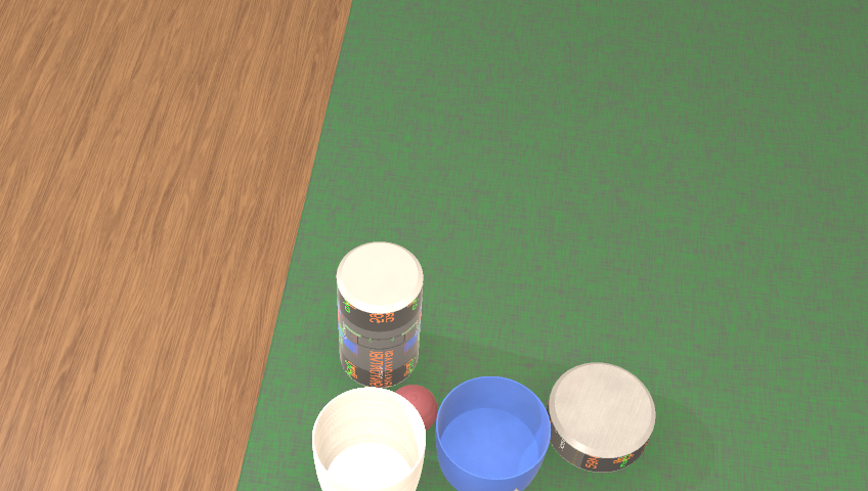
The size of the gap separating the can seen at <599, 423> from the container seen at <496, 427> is 6 millimeters.
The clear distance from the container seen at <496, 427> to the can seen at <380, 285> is 49 millimeters.
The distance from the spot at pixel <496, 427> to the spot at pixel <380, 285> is 163 millimeters.
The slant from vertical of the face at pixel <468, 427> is 90 degrees.
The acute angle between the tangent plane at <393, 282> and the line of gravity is 90 degrees.
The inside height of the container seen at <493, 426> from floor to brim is 45 millimeters.
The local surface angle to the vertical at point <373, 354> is 0 degrees.
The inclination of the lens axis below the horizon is 54 degrees.
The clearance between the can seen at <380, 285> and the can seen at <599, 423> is 114 millimeters.
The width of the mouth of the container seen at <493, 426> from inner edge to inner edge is 86 millimeters.
